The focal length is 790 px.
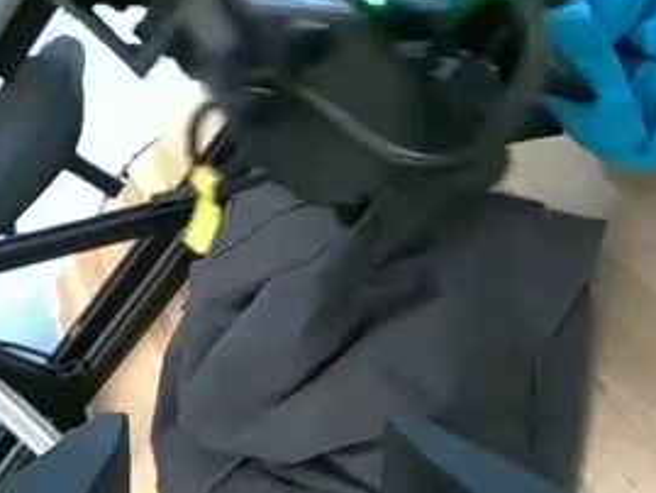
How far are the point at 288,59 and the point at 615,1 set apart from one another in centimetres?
25.3

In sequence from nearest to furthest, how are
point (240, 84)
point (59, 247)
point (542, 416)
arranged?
point (240, 84) → point (542, 416) → point (59, 247)

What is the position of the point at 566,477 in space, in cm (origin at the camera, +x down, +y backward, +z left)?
(10.9, -38.7, -11.0)

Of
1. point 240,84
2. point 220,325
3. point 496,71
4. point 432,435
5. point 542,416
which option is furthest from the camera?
point 220,325

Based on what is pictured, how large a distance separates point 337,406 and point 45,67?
1.39m

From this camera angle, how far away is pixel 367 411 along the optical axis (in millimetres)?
364

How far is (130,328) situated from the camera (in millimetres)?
664

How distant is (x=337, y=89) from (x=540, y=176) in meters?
0.24

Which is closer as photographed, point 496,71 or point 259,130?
point 259,130

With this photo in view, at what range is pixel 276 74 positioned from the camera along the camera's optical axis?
0.25 metres

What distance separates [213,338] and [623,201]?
0.23m

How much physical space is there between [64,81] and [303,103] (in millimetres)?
1310

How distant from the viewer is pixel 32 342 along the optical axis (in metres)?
0.75

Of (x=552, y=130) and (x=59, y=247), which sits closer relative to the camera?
(x=552, y=130)

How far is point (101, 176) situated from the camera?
1.74 meters

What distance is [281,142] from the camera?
0.878ft

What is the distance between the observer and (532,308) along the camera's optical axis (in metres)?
0.39

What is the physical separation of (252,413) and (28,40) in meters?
0.63

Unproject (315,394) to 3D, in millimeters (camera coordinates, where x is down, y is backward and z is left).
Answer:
(70, -374, 6)

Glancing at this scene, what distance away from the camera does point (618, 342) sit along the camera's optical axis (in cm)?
40.4

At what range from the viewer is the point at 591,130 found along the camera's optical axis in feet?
1.37

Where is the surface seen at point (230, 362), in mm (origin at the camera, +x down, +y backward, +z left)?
(59, -397, 50)

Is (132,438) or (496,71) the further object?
(132,438)
